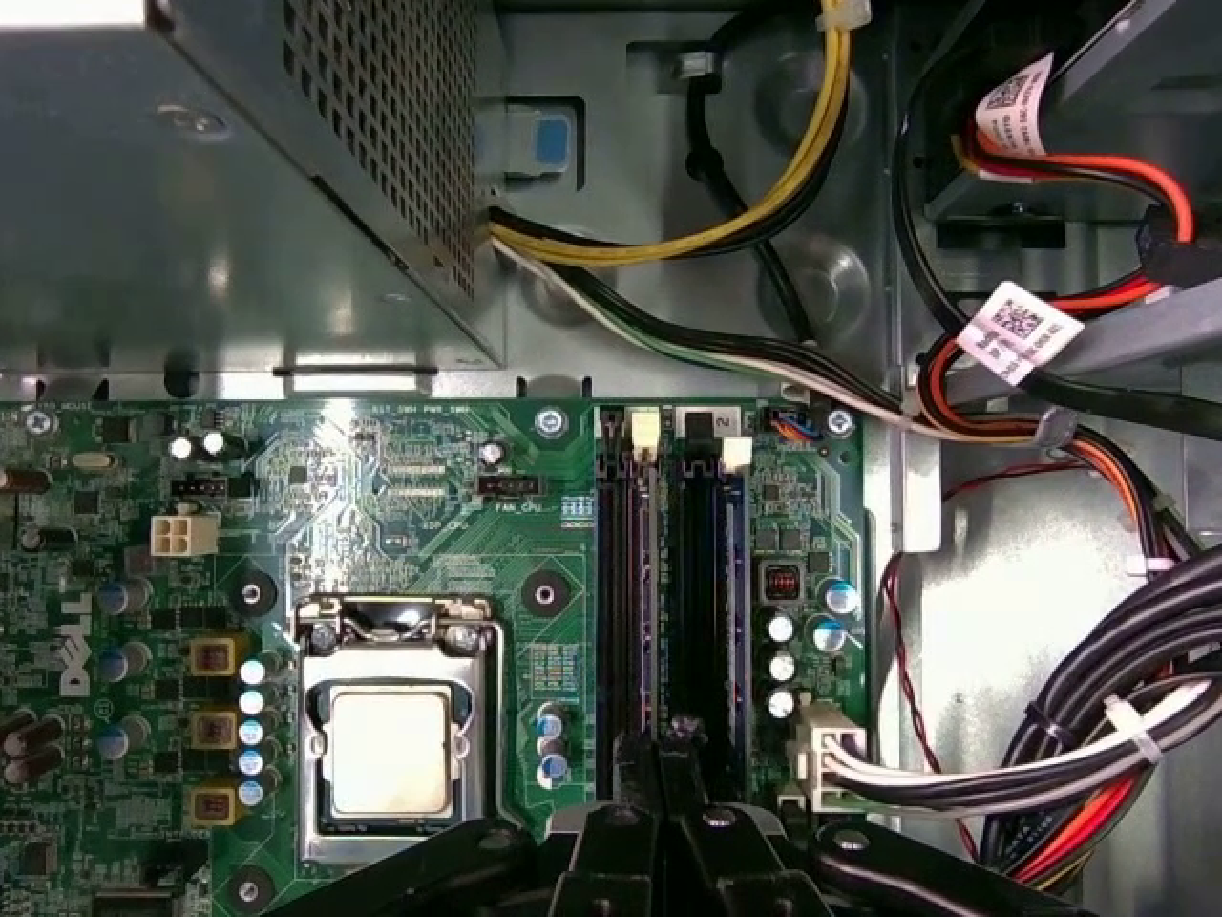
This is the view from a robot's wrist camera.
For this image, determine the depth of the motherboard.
0.190 metres

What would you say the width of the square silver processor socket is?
0.031 metres

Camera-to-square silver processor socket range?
0.185 metres

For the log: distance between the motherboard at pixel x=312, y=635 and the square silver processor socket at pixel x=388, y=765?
0.037 metres

